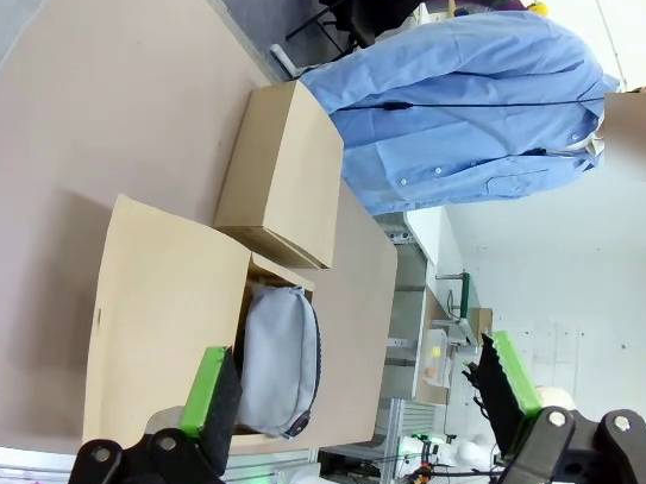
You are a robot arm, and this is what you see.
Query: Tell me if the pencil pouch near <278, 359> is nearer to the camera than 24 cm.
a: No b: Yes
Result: a
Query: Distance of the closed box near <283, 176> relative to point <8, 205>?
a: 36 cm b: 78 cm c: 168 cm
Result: a
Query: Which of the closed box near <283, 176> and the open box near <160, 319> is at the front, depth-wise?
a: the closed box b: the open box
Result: b
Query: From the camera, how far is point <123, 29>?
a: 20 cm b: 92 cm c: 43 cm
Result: c
